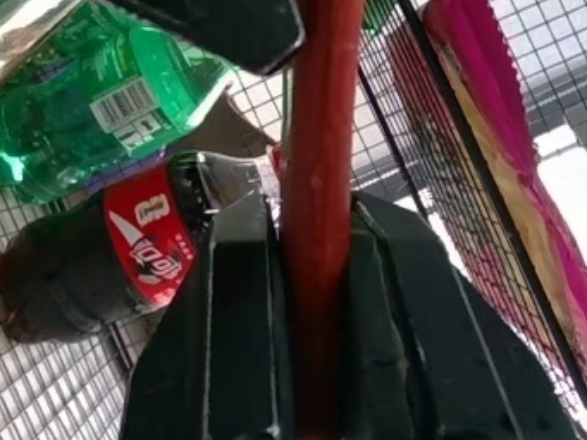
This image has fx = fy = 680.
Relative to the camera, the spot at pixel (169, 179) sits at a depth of 282 mm.
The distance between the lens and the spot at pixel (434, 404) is 62 mm.
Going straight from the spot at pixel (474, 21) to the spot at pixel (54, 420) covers 246 mm.
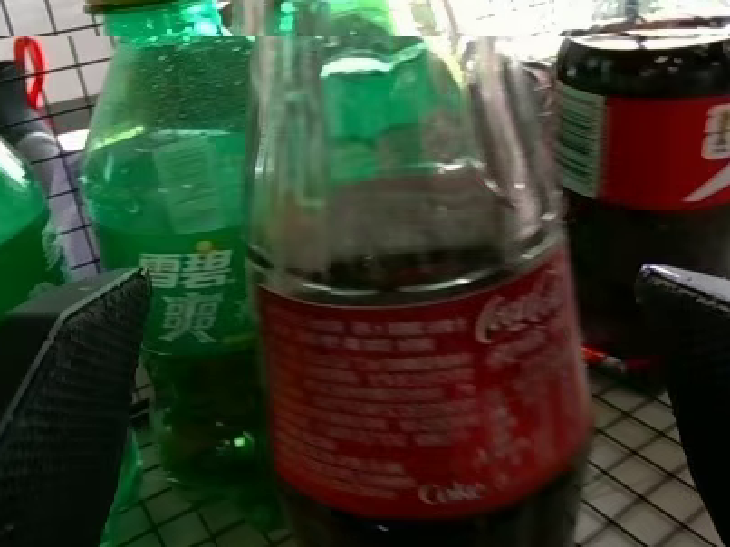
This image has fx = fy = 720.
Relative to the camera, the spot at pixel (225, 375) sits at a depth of 179 mm.
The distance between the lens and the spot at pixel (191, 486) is 199 mm.
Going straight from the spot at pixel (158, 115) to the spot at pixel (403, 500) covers 110 mm.
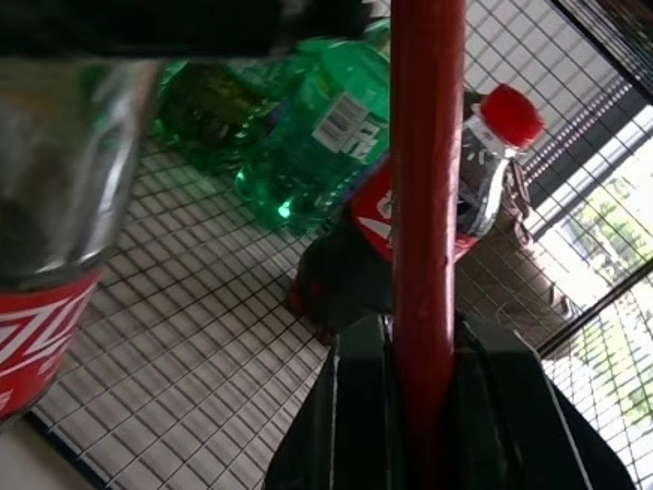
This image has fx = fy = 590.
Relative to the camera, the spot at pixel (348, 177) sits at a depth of 339 mm.
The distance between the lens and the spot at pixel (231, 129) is 344 mm.
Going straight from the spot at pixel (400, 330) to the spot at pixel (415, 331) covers 2 mm.
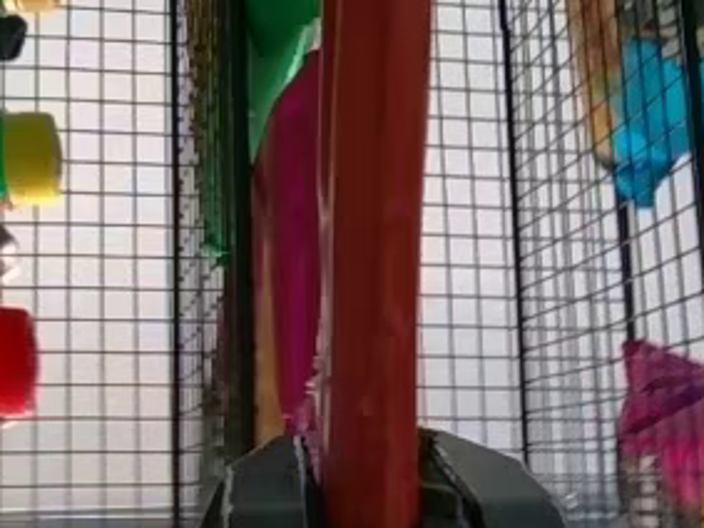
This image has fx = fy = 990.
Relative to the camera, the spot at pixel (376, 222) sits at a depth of 73 mm.
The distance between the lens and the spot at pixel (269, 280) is 171 mm.
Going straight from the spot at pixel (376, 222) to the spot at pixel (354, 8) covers 18 mm.
